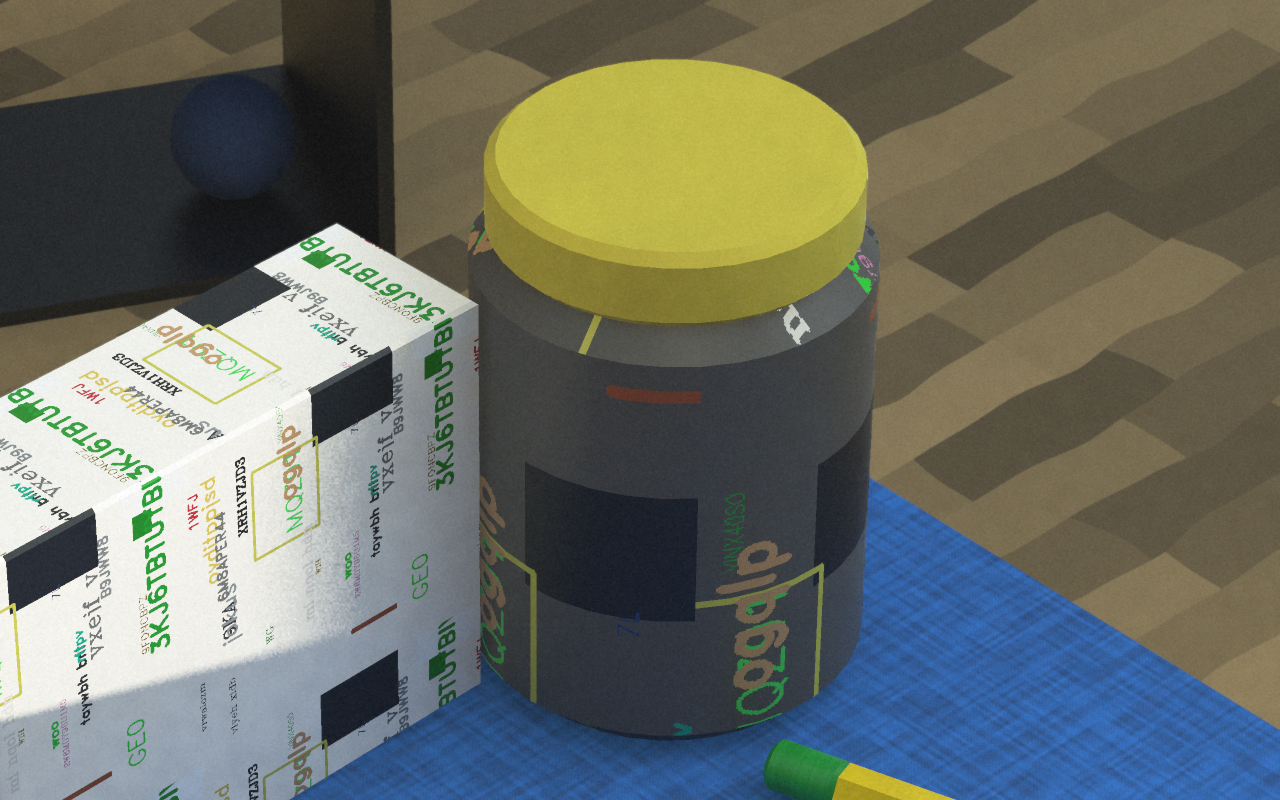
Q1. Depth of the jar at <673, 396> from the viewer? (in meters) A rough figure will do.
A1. 0.8

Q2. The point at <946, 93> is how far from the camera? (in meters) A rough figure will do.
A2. 2.7

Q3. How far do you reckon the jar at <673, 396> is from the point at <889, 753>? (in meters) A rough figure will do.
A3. 0.1

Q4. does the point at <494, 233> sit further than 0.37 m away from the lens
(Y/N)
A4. Y

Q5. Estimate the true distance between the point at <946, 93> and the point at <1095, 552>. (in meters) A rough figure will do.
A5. 0.4

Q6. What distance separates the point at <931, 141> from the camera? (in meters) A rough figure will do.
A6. 2.7

